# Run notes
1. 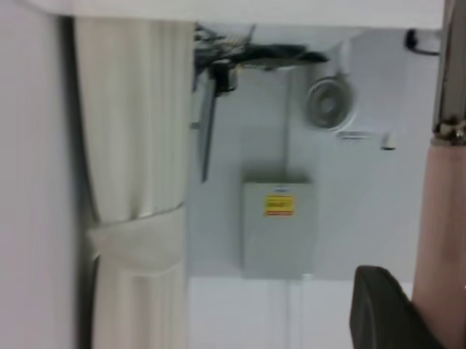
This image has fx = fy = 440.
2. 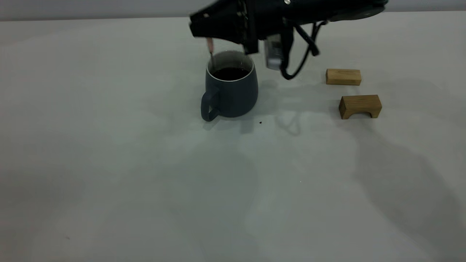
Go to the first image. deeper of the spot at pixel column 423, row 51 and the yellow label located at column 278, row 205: yellow label located at column 278, row 205
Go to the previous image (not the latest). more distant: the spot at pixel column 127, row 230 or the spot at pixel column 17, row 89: spot at pixel column 127, row 230
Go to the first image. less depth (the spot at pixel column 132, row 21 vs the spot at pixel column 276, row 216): spot at pixel column 132, row 21
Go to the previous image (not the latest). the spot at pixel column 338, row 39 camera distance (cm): 120
